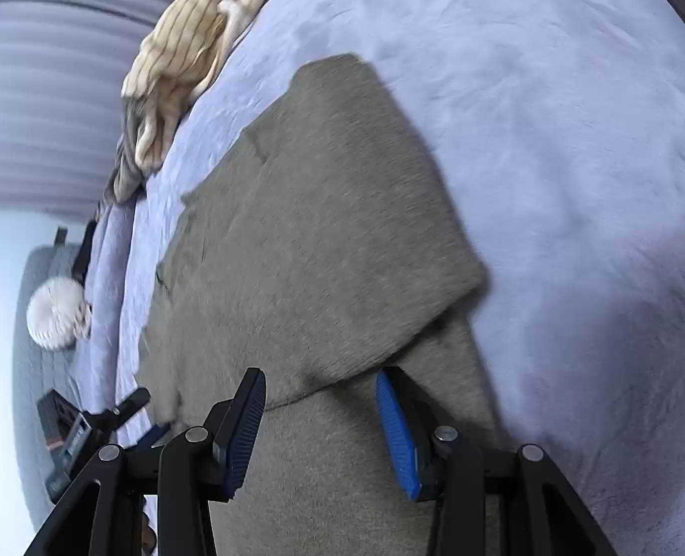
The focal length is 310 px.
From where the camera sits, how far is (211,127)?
258mm

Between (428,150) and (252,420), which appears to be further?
(428,150)

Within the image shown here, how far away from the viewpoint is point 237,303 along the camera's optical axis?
187mm

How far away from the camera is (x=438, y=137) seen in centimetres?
11.7

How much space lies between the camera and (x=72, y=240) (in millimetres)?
1532

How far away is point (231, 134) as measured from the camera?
0.24 m

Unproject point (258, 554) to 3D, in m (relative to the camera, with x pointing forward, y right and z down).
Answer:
(0.145, -0.056, 0.198)

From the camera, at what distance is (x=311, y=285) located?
0.14 meters

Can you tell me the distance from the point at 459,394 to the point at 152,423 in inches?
16.26

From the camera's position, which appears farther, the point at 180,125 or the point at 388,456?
the point at 180,125

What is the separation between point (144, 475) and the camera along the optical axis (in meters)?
0.06

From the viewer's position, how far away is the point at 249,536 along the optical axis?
0.16 meters

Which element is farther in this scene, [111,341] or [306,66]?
[111,341]

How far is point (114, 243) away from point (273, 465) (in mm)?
647

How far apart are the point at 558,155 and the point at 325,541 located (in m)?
0.20

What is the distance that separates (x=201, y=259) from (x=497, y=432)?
0.25 m

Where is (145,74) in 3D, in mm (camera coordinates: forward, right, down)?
(279, -255, -283)

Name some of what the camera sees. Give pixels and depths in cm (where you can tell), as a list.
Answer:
- bedspread (576, 158)
- white round cushion (52, 312)
- sweater (318, 238): 14.2 cm
